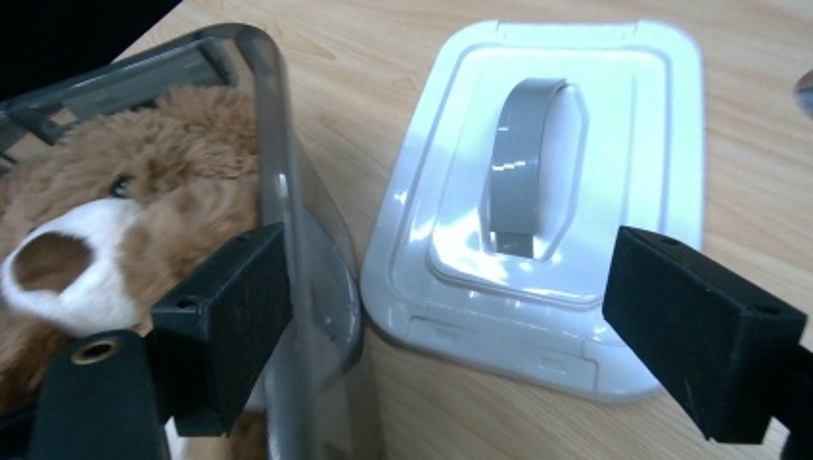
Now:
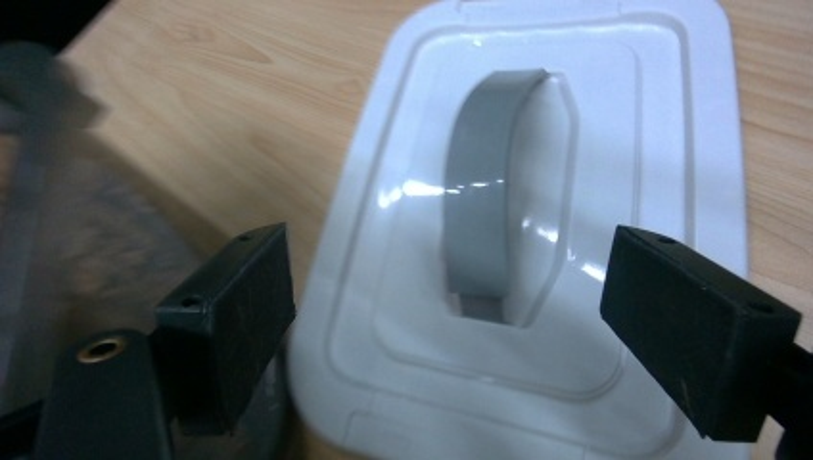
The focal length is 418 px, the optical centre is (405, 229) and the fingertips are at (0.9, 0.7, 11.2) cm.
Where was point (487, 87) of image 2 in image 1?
[525, 88]
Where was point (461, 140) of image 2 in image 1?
[503, 130]
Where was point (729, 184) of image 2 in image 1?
[694, 172]
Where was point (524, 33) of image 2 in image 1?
[549, 52]
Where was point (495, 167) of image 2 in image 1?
[531, 151]
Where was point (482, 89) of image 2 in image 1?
[521, 89]
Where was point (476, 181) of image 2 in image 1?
[516, 160]
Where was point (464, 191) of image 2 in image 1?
[506, 168]
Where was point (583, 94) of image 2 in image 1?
[593, 101]
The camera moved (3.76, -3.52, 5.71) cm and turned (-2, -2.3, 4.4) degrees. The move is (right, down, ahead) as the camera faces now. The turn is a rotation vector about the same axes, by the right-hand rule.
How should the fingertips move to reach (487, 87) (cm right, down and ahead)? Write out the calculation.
In image 1: (525, 88)
Lens distortion: small
Without the rotation = (525, 88) rotated by (2, 2.3, -4.4) degrees = (533, 60)
Disparity in x = 533 - 487 = 46 px
Pixels from centre = 533 - 405 = 128 px
Depth = (focal length · move right - pixels from centre · move ahead) / disparity = (418 · 3.76 - 128 · 5.71) / 46 = (1571.68 - 730.88) / 46 = 840.8 / 46 = 18.3 cm
Right of the camera = (x - centre x) · depth / focal length = (487 - 405) · 18.3 / 418 = 3.6 cm
Down from the camera = (y - centre y) · depth / focal length = (87 - 229) · 18.3 / 418 = -6.2 cm
Offset = (right, down, depth) - fingertips = (3.6, -6.2, 18.3) - (0.9, 0.7, 11.2) = (2.7, -6.9, 7.1) cm
Between the fingers? no
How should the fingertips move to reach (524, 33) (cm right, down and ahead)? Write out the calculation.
In image 1: (549, 52)
Lens distortion: small
Without the rotation = (549, 52) rotated by (2, 2.3, -4.4) degrees = (555, 20)
Disparity in x = 555 - 524 = 31 px
Pixels from centre = 555 - 405 = 150 px
Depth = (focal length · move right - pixels from centre · move ahead) / disparity = (418 · 3.76 - 150 · 5.71) / 31 = (1571.68 - 856.5) / 31 = 715.18 / 31 = 23.1 cm
Right of the camera = (x - centre x) · depth / focal length = (524 - 405) · 23.1 / 418 = 6.6 cm
Down from the camera = (y - centre y) · depth / focal length = (33 - 229) · 23.1 / 418 = -10.8 cm
Offset = (right, down, depth) - fingertips = (6.6, -10.8, 23.1) - (0.9, 0.7, 11.2) = (5.7, -11.5, 11.9) cm
Between the fingers? no
